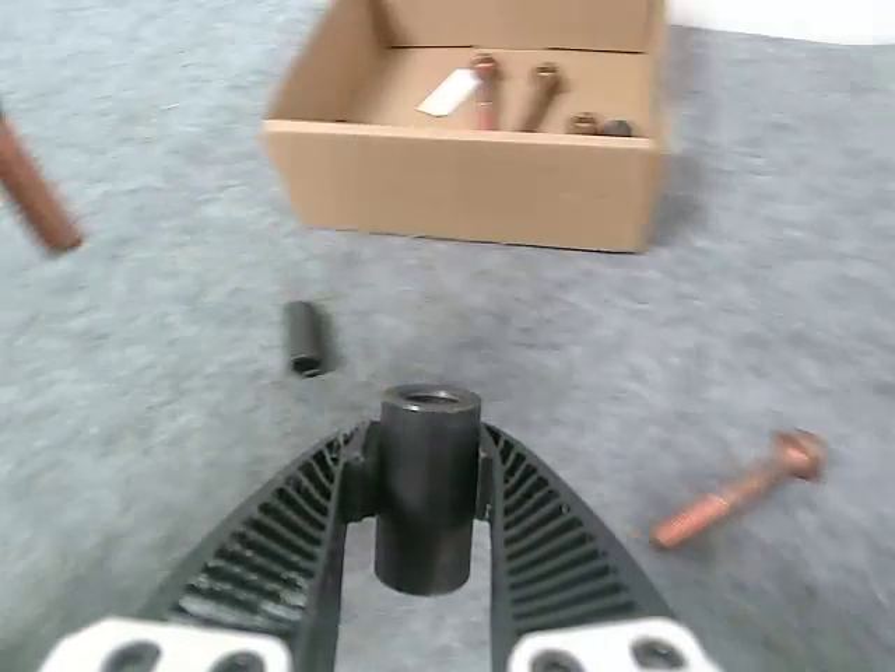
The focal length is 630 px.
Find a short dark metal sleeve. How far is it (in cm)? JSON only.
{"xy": [430, 427], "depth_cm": 11.6}
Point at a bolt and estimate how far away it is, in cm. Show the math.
Location: (800, 451)
Edges: (675, 513), (823, 444)
Apparent span = √((823 − 675)² + (513 − 444)²) = 163 px
Actual span ≈ 6.2 cm
Distance from the camera = focal length × actual span / apparent span = 630 × 6.2 / 163 = 24.0 cm
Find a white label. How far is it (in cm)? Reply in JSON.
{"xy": [462, 83], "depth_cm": 41.6}
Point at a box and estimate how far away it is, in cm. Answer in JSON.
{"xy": [365, 161], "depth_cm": 30.5}
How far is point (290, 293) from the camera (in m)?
0.327
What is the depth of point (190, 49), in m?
0.476
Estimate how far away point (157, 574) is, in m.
0.249
